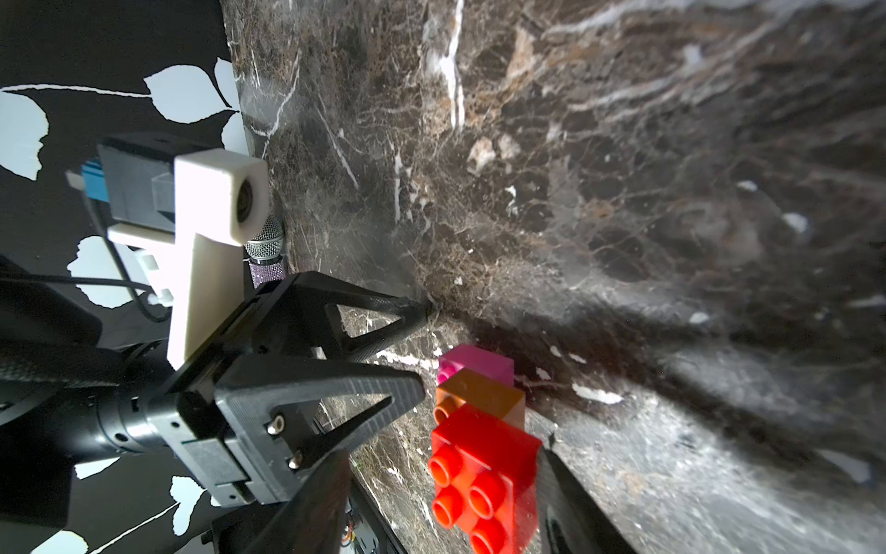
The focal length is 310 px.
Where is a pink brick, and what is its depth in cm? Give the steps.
Position in the image: (469, 356)
Opposite edges: (439, 363), (513, 365)
Apparent size = sqrt((513 - 439)**2 + (365 - 363)**2) = 74 px
Actual size ~ 3.5 cm
Distance from the camera = focal length * actual size / apparent size = 310 * 3.5 / 74 = 14.7 cm
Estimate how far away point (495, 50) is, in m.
0.122
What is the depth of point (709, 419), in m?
0.093
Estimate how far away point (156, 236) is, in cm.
12.2
